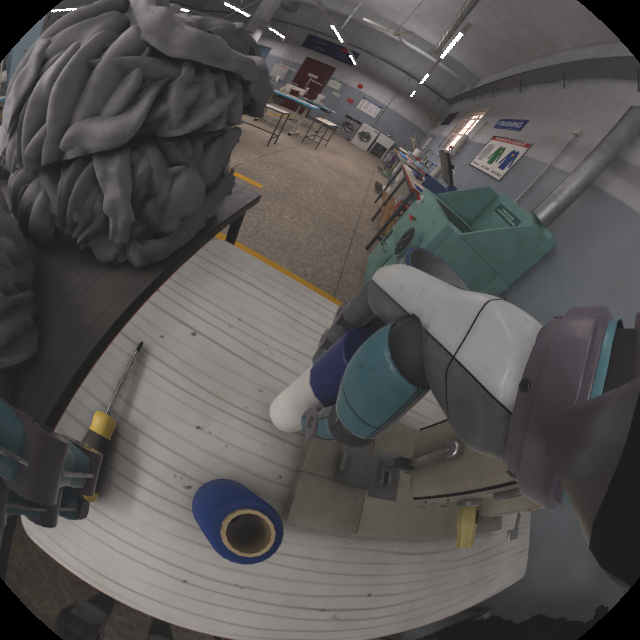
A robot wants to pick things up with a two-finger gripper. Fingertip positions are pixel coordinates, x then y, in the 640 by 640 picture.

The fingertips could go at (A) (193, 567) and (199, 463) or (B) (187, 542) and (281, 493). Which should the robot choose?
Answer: B

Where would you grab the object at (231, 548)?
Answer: [[198, 546], [273, 494]]

